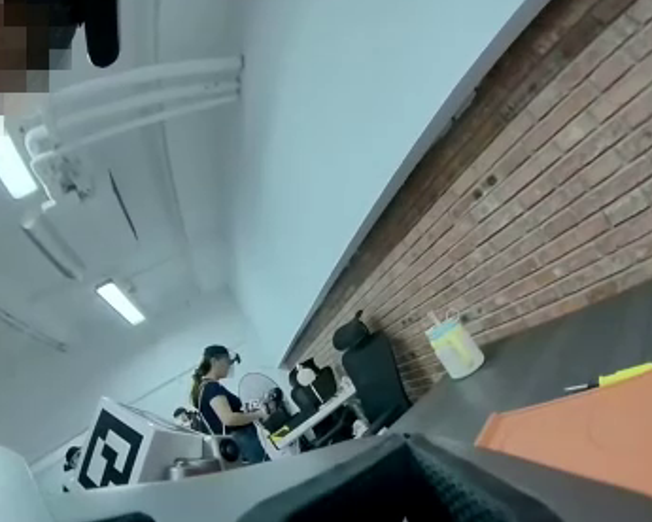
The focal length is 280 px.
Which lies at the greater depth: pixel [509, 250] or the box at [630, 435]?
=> Looks like pixel [509, 250].
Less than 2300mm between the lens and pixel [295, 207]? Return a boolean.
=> true
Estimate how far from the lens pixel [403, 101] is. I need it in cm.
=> The camera is 81.9cm from pixel [403, 101].
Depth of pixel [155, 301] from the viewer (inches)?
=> It's about 162.1in away.
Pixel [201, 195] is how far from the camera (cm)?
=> Maybe 283.3cm.
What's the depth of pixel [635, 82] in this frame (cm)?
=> Roughly 35.2cm.
